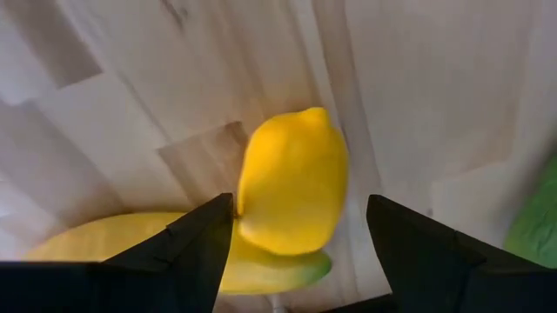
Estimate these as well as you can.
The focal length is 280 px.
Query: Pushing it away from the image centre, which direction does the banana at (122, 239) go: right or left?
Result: left
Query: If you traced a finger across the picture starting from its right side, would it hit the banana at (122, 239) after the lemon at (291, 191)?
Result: yes
